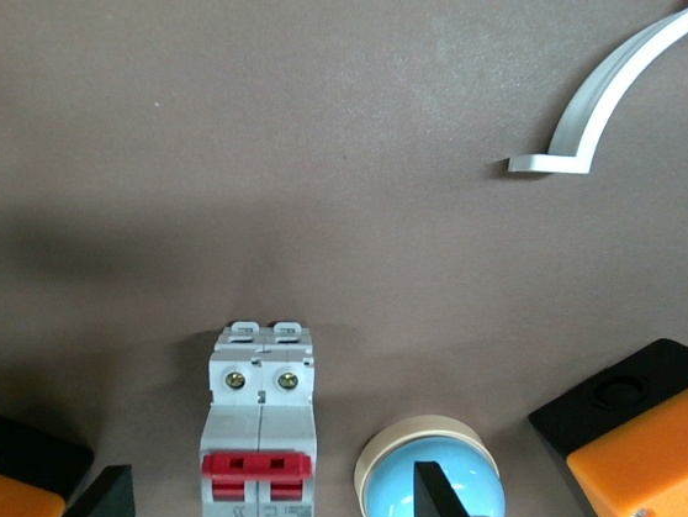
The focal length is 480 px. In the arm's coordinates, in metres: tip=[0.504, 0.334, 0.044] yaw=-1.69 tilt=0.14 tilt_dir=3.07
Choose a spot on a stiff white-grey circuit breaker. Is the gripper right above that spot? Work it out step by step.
Stiff white-grey circuit breaker: pixel (259, 432)
Going straight down, the gripper lands at: (273, 471)
Error right in the image ≈ -0.004 m
Error up in the image ≈ 0.022 m
Image right, in the arm's axes = (cos(yaw), sin(yaw)) = (cos(-1.69), sin(-1.69)) = (-0.119, -0.993)
Image up, in the arm's axes = (-sin(yaw), cos(yaw)) = (0.993, -0.119)
Move = error right × image right + error up × image up = -0.004 × (-0.119, -0.993) + 0.022 × (0.993, -0.119) = (0.022, 0.001) m
New position = tip + move = (0.504, 0.334) + (0.022, 0.001) = (0.526, 0.335) m
Distance to move = √(0.022² + 0.001²) = 0.022 m
Lined up (within 0.02 m)? 0.022 ≥ 0.02, so no
